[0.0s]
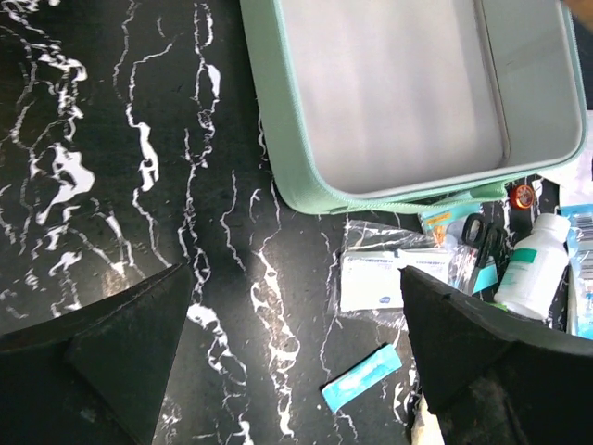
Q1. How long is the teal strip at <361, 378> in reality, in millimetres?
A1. 76 mm.

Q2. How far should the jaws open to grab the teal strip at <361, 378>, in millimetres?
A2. 24 mm.

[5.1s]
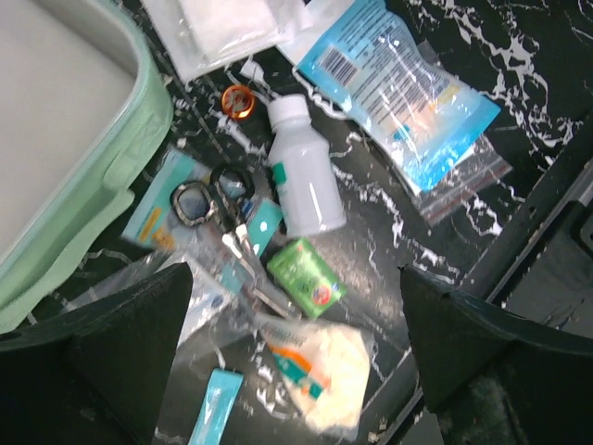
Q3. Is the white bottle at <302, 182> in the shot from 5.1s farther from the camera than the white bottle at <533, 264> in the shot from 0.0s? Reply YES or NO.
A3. NO.

